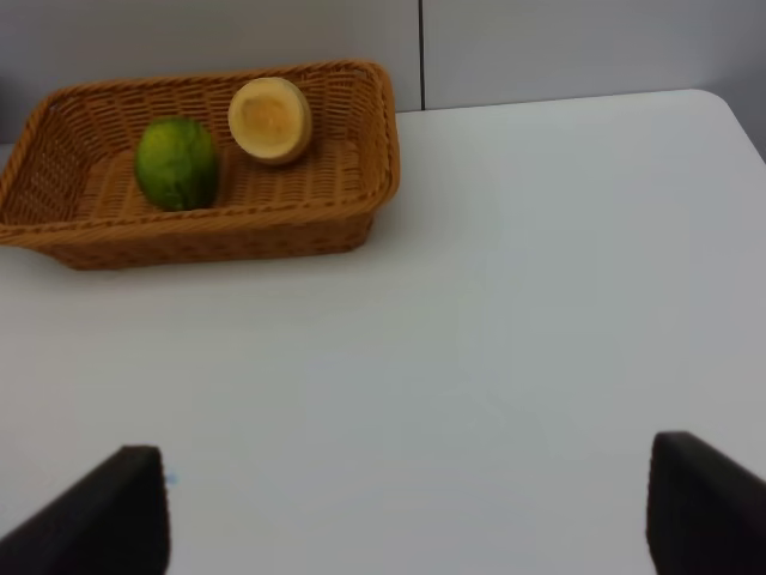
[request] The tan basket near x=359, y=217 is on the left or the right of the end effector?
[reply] Left.
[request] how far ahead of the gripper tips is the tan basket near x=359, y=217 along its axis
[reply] 38.1 centimeters.
